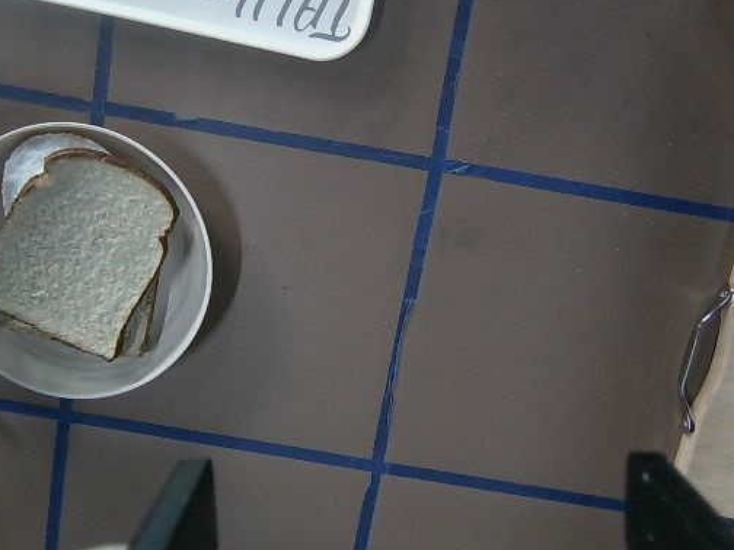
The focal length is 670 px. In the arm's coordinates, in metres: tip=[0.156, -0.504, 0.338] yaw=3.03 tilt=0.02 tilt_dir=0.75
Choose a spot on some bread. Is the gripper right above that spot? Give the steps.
Bread: pixel (73, 262)
Going straight down, the gripper lands at: (389, 256)
Error right in the picture ≈ -0.215 m
Error up in the picture ≈ 0.005 m
Picture right, in the arm's axes = (cos(yaw), sin(yaw)) = (cos(3.03), sin(3.03)) = (-0.994, 0.111)
Picture up, in the arm's axes = (-sin(yaw), cos(yaw)) = (-0.111, -0.994)
Move = error right × picture right + error up × picture up = -0.215 × (-0.994, 0.111) + 0.005 × (-0.111, -0.994) = (0.213, -0.029) m
Target = tip + move = (0.156, -0.504) + (0.213, -0.029) = (0.369, -0.533) m
Length of the move = √(0.213² + (-0.029)²) = 0.215 m
Lined up (within 0.02 m)? 0.215 ≥ 0.02, so no
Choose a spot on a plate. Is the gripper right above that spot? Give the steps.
Plate: pixel (47, 365)
Going straight down, the gripper lands at: (389, 256)
Error right in the picture ≈ -0.258 m
Error up in the picture ≈ -0.079 m
Picture right, in the arm's axes = (cos(yaw), sin(yaw)) = (cos(3.03), sin(3.03)) = (-0.994, 0.111)
Picture up, in the arm's axes = (-sin(yaw), cos(yaw)) = (-0.111, -0.994)
Move = error right × picture right + error up × picture up = -0.258 × (-0.994, 0.111) + (-0.079) × (-0.111, -0.994) = (0.265, 0.050) m
Target = tip + move = (0.156, -0.504) + (0.265, 0.050) = (0.421, -0.454) m
Length of the move = √(0.265² + 0.050²) = 0.270 m
Lined up (within 0.02 m)? 0.270 ≥ 0.02, so no
